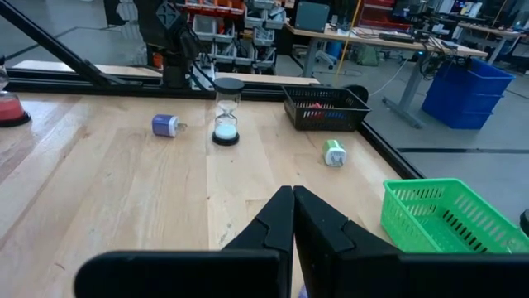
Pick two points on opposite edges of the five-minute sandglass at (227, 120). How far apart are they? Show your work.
Actual span: about 10.6 cm
Edges: (227, 145), (229, 78)
Span in pixels = sqrt((229 - 227)^2 + (145 - 78)^2) = 67 px
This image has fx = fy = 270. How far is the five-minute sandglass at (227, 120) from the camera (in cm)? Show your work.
Distance = focal length * actual span / span in pixels = 270 * 10.6 / 67 = 42.7 cm
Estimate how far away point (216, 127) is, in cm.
44.4
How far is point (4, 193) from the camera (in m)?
0.30
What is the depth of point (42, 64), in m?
0.60
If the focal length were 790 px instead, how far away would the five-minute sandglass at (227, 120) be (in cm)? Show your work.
Distance = focal length * actual span / span in pixels = 790 * 10.6 / 67 = 125.0 cm
